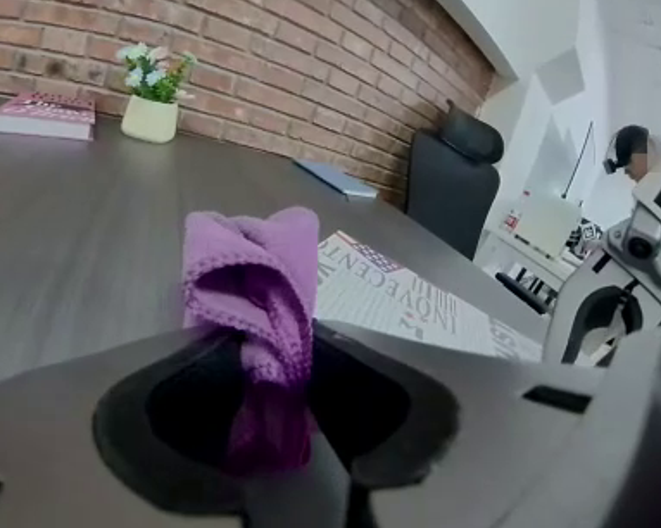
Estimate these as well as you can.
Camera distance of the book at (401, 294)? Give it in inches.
I'd estimate 8.8 in.
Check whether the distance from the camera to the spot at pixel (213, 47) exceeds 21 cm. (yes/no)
Yes.
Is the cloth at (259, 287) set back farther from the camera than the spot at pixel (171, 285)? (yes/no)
No.
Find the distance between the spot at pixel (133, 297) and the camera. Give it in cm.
About 13.5 cm.
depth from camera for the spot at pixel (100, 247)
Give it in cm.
Looks like 14.5 cm.
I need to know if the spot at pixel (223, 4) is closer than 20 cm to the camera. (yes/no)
No.
